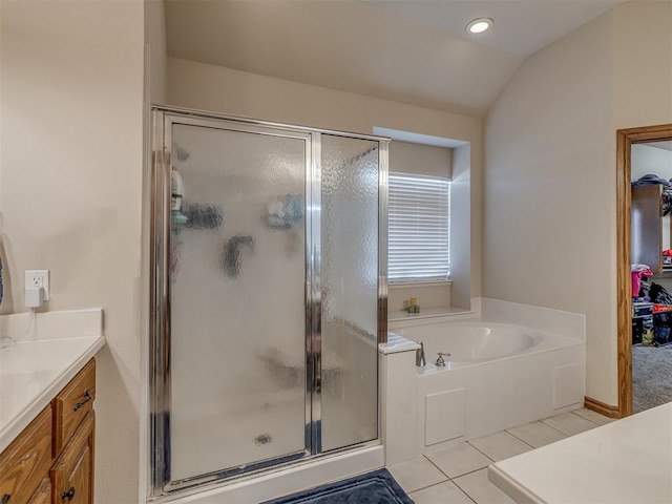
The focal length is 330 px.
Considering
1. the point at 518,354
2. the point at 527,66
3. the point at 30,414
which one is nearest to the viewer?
the point at 30,414

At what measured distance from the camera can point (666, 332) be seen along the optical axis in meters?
4.24

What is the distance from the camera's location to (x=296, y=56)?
8.41ft

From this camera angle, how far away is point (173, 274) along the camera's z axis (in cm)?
154

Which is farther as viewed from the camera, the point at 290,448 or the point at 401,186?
the point at 401,186

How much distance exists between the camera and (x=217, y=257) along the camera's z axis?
1.63m

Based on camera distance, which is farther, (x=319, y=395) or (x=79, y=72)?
(x=319, y=395)

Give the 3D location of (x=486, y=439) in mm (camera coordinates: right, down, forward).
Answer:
(1004, 1248, 2217)

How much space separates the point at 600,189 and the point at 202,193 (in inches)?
110

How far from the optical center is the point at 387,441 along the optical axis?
1.94 meters

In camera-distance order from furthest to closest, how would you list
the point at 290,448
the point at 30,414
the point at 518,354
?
the point at 518,354 → the point at 290,448 → the point at 30,414

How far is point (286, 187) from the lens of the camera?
175 centimetres

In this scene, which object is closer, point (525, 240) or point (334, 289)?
point (334, 289)

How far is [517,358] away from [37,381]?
2590mm

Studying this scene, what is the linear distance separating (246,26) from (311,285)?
1.87 metres

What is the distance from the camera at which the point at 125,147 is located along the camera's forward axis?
1.36 metres

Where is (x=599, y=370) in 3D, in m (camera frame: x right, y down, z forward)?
(2.01, 0.90, 2.54)

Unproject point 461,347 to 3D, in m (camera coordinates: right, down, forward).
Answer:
(1.21, 0.92, 3.22)

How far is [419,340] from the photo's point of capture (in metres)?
3.05

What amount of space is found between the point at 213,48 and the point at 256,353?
7.00 ft

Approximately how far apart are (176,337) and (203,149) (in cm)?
90

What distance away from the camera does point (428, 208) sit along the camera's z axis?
12.2ft

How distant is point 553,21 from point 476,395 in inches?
113
